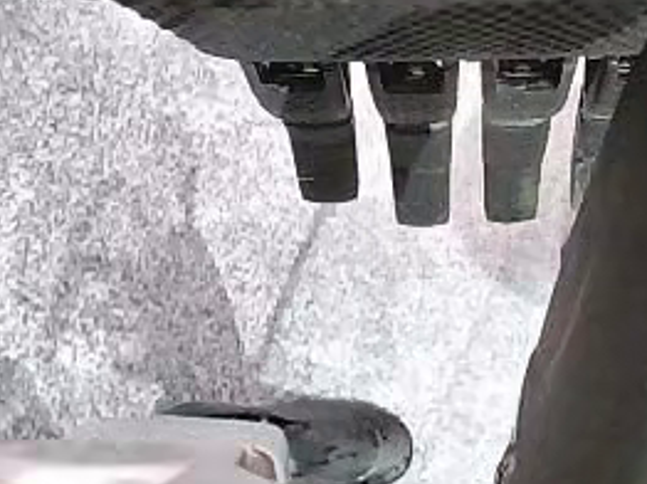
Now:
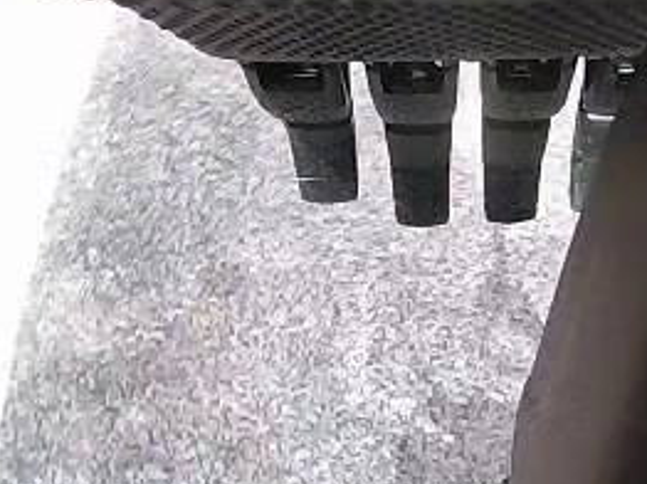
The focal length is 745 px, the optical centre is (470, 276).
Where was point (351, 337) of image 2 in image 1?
out of view
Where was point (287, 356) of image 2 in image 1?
out of view
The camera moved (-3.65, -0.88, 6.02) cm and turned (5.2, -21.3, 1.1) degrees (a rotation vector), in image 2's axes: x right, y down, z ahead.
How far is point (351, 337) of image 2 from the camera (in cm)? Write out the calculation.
In image 1: out of view, so can't triangulate
Estimated depth ≈ 54.4 cm
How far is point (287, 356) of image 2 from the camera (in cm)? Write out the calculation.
In image 1: out of view, so can't triangulate
Estimated depth ≈ 54.6 cm
